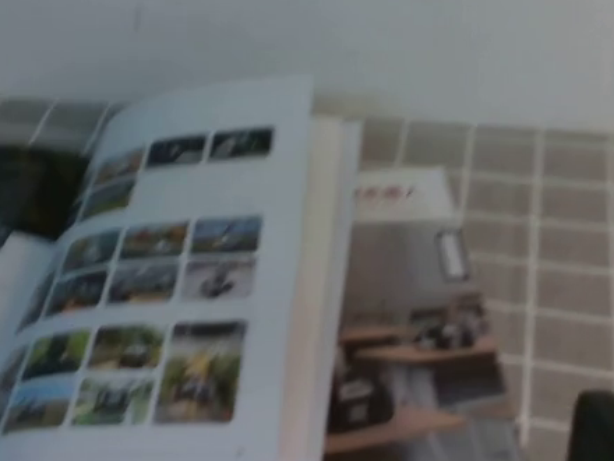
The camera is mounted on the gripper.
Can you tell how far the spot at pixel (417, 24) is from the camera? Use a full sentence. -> In camera coordinates, the spot at pixel (417, 24) has a depth of 56.9 cm.
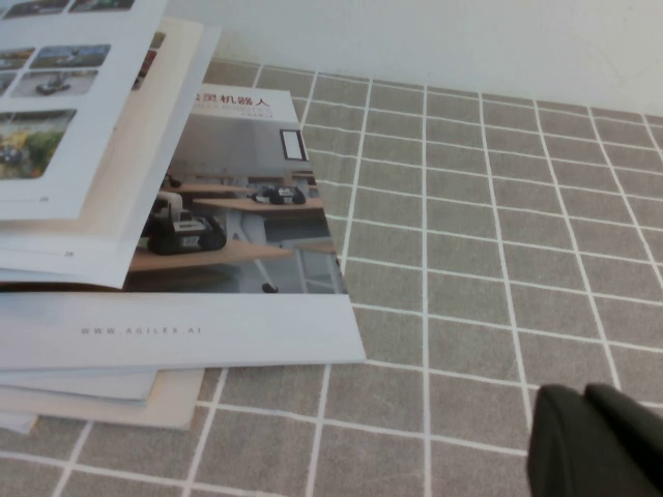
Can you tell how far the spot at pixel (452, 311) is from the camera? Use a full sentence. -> In camera coordinates, the spot at pixel (452, 311) has a depth of 34.5 cm.
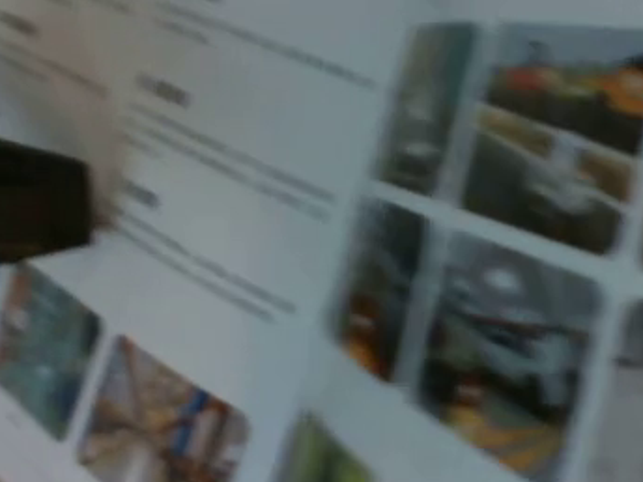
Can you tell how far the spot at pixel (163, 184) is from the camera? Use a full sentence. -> In camera coordinates, the spot at pixel (163, 184) has a depth of 31.4 cm.
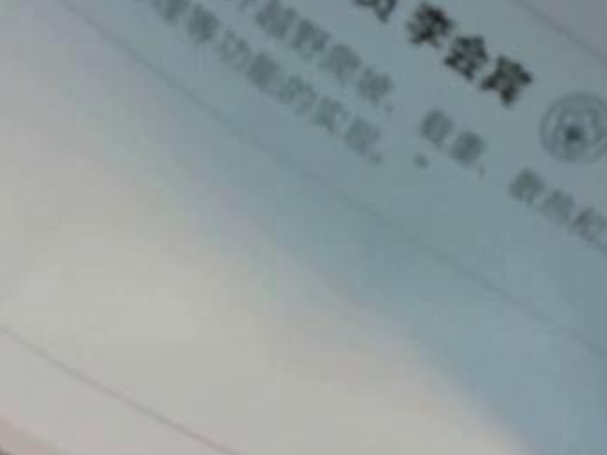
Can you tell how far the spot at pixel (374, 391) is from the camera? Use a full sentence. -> In camera coordinates, the spot at pixel (374, 391) has a depth of 11.6 cm.
